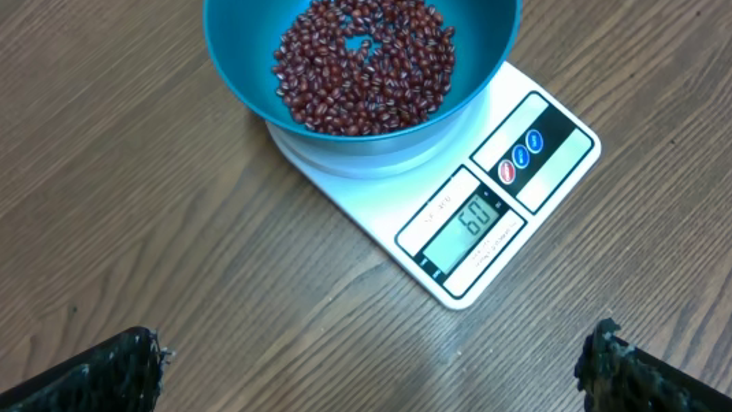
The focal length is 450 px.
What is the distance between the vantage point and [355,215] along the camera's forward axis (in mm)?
281

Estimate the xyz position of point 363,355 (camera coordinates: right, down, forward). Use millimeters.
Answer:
(-2, 93, 278)

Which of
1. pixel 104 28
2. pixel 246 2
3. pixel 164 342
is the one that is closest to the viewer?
pixel 246 2

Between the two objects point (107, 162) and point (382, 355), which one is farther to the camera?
point (107, 162)

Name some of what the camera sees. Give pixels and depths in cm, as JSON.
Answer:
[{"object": "bowl", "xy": [245, 4], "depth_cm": 26.7}, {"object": "scale", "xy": [486, 223], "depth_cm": 27.7}]

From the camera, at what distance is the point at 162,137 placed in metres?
0.331

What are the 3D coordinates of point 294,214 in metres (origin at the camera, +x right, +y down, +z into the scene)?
(-0.049, 0.006, 0.307)

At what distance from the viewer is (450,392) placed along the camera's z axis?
269mm

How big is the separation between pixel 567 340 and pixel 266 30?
27.2 cm

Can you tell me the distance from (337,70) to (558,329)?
0.212 meters

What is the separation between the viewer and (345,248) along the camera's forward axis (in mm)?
297

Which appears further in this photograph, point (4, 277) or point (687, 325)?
point (4, 277)

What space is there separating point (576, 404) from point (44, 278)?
0.356 metres

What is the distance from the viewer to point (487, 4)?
0.840 feet

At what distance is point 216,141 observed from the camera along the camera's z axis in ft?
1.072

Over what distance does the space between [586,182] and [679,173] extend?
0.209 ft

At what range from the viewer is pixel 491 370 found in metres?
0.270

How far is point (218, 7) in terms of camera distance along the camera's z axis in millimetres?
243
